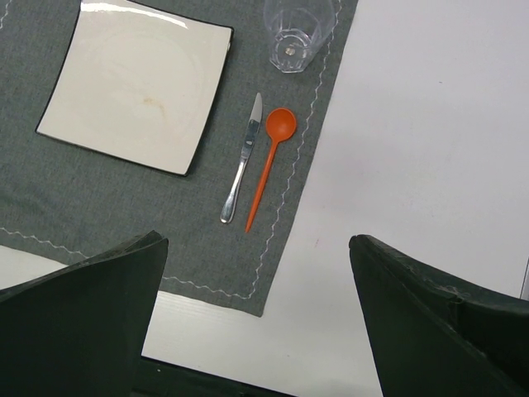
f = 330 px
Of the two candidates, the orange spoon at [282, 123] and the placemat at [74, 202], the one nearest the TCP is the orange spoon.
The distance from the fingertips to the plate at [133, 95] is 0.377 m.
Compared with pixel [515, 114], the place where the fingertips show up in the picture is lower.
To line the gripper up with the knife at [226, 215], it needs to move 0.047 m to the left.
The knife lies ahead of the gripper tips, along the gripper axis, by 0.186 m.
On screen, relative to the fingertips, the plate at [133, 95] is higher.
